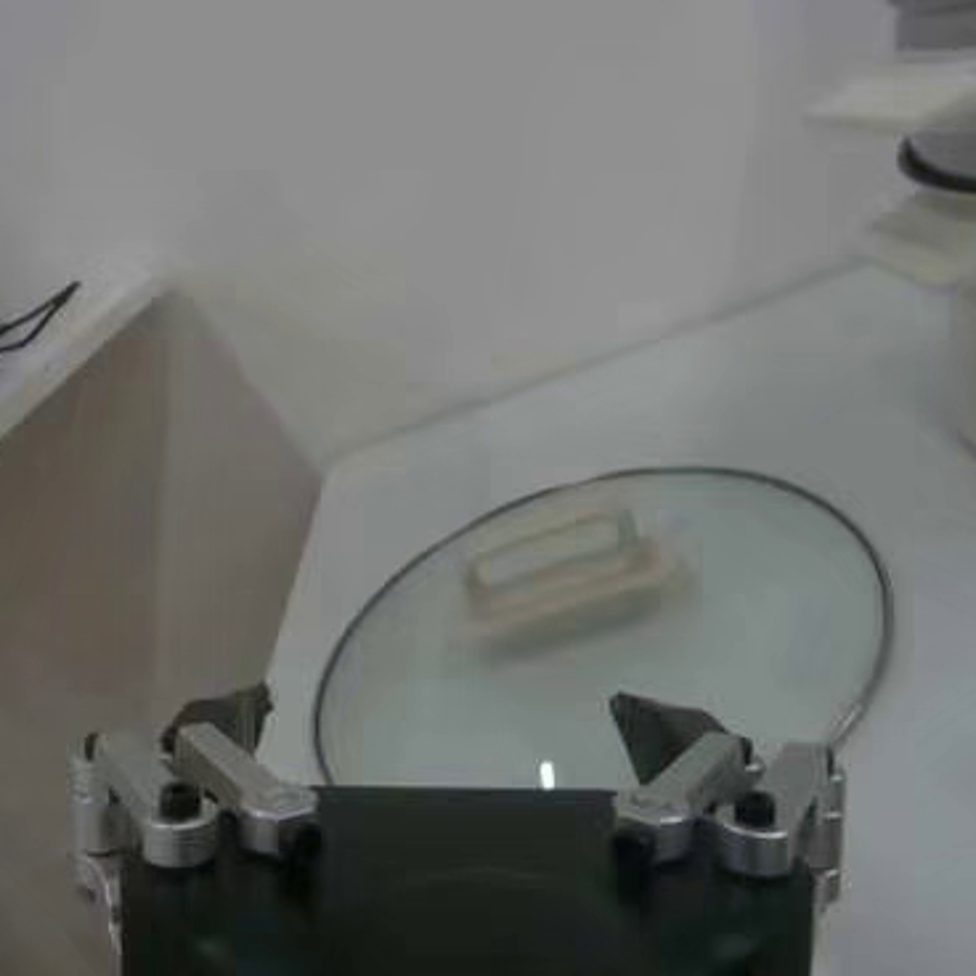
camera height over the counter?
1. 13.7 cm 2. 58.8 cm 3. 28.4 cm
3. 28.4 cm
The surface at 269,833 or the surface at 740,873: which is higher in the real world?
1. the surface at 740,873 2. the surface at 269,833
2. the surface at 269,833
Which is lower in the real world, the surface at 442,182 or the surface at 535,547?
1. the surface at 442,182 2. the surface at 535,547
2. the surface at 535,547
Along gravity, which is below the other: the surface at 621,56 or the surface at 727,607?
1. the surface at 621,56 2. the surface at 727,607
2. the surface at 727,607
